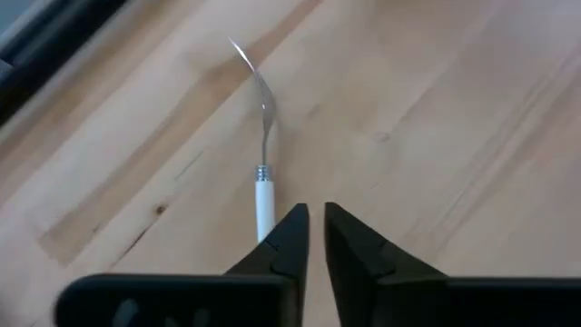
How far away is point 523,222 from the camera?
17.4 cm

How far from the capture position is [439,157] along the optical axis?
0.591 ft

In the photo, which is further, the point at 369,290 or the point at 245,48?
the point at 245,48

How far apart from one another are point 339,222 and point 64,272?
0.608 ft

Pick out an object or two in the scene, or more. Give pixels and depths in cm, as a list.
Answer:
- white-handled fork (264,154): 18.3 cm

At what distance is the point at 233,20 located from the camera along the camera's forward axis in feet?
0.637

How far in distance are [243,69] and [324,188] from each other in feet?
0.302

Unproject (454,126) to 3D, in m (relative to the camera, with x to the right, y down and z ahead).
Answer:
(0.101, -0.024, 0.182)

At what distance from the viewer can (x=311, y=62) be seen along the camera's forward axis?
189 mm

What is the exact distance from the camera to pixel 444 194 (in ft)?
0.582

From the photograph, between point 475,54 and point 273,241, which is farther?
point 475,54

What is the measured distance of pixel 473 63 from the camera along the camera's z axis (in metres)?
0.187

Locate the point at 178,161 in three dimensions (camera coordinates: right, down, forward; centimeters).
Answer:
(-7.2, -0.3, 18.4)

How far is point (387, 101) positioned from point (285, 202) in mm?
90

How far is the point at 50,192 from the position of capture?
18.4cm

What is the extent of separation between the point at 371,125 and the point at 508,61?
0.099 meters

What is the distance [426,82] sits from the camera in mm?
186

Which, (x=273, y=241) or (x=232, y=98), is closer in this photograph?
(x=273, y=241)
